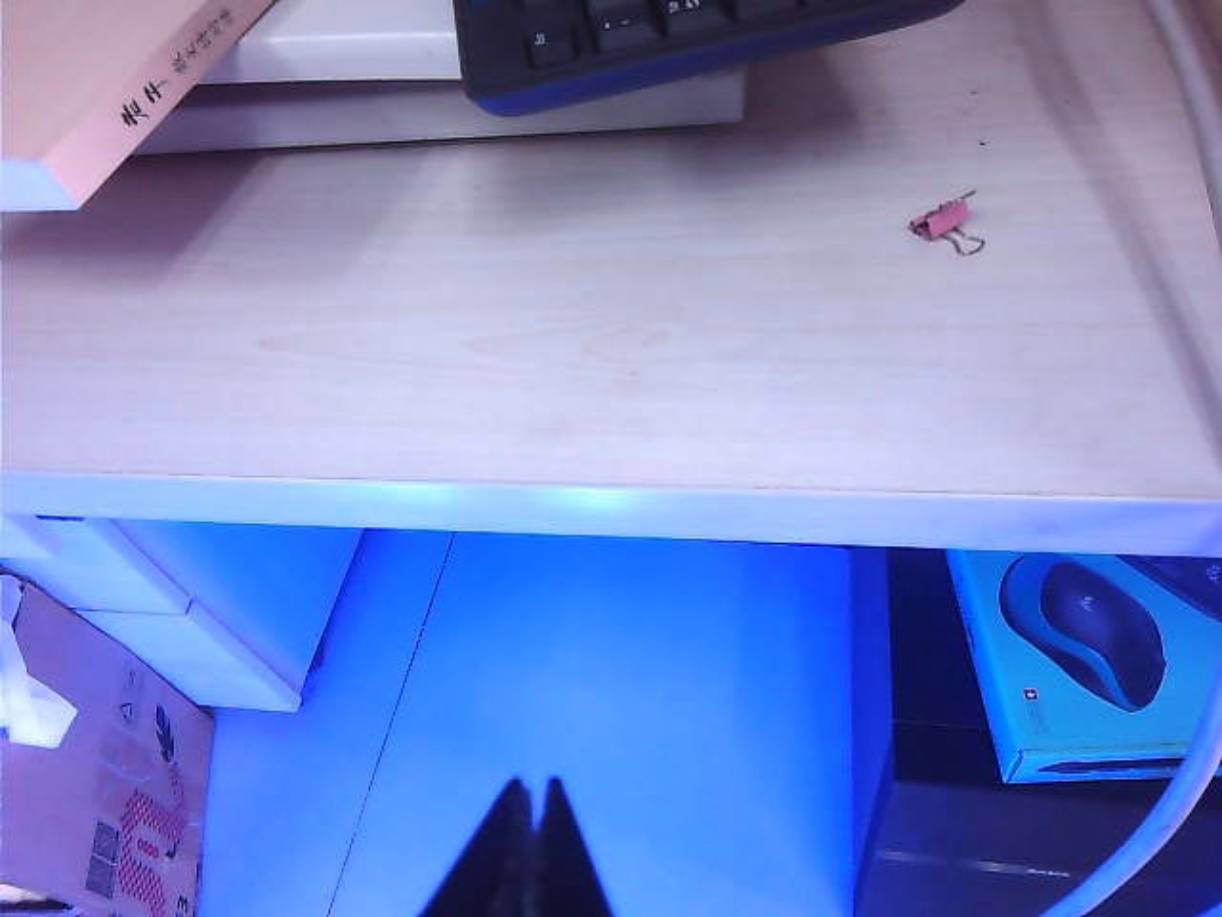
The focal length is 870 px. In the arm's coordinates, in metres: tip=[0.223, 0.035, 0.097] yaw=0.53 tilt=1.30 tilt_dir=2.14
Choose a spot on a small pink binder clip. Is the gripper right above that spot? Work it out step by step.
Small pink binder clip: at (940, 224)
Spot straight below the gripper: below the picture
Gap right in the picture ≈ 0.097 m
Gap up in the picture ≈ 0.211 m
Picture right, in the arm's axes = (cos(yaw), sin(yaw)) = (cos(0.53), sin(0.53)) = (0.863, 0.506)
Picture up, in the arm's axes = (-sin(yaw), cos(yaw)) = (-0.506, 0.863)
Move = gap right · picture right + gap up · picture up = 0.097 · (0.863, 0.506) + 0.211 · (-0.506, 0.863) = (-0.023, 0.231) m
Target = tip + move = (0.223, 0.035) + (-0.023, 0.231) = (0.200, 0.266) m
Distance to move = √((-0.023)² + 0.231²) = 0.232 m
Lined up (within 0.02 m)? 0.232 ≥ 0.02, so no
